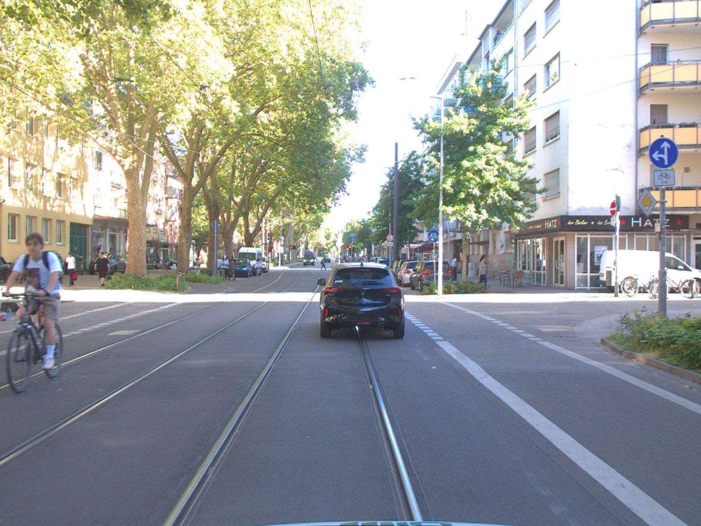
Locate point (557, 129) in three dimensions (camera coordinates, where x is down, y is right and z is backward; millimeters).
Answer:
(-6404, 10454, -35524)

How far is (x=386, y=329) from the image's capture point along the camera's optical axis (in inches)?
539

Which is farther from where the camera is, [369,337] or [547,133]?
[547,133]

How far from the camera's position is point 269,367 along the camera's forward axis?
10039 mm

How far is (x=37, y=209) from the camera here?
1945 inches

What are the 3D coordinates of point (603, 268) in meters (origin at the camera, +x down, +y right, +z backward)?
(0.22, 11.61, -32.30)

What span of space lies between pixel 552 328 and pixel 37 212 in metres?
42.9

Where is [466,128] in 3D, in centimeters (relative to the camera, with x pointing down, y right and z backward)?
(-580, 527, -3199)

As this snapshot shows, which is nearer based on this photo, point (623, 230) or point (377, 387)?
point (377, 387)

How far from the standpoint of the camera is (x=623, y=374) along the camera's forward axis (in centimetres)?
1003

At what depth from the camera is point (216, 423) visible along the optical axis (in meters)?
6.80

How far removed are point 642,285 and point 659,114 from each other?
9384 mm

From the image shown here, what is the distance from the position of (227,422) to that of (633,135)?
3140cm

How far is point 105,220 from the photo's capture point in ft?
206

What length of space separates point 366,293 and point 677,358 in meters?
5.42

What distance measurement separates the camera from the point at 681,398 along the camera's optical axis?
8.42m

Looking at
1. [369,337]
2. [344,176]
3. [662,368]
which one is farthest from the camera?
[344,176]

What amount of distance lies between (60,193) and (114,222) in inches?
466

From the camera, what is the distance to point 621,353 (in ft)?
39.9

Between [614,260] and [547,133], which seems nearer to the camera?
[614,260]

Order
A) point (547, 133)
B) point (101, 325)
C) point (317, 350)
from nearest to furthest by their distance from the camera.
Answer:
point (317, 350), point (101, 325), point (547, 133)

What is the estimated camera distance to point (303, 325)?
54.1 ft

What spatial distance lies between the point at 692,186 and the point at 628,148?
3.33 m
